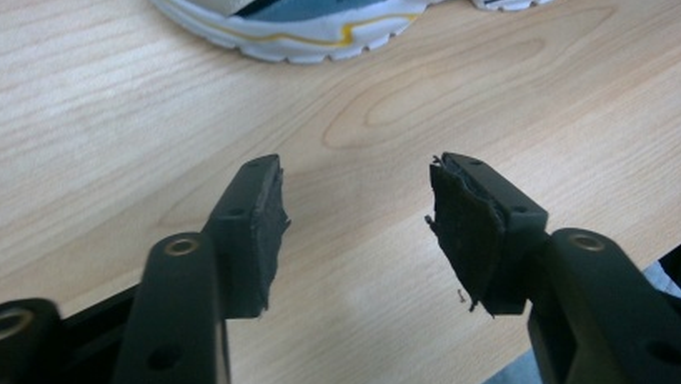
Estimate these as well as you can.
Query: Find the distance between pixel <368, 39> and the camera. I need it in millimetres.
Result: Depth: 158 millimetres.
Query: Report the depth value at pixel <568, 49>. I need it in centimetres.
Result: Somewhere near 18.6 centimetres.
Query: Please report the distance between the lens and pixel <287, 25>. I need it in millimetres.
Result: Around 141 millimetres.
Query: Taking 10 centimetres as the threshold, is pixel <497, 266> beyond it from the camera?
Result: No
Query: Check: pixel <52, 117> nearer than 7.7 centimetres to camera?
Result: No
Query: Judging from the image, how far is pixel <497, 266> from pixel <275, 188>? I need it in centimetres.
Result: Close to 6.0 centimetres.
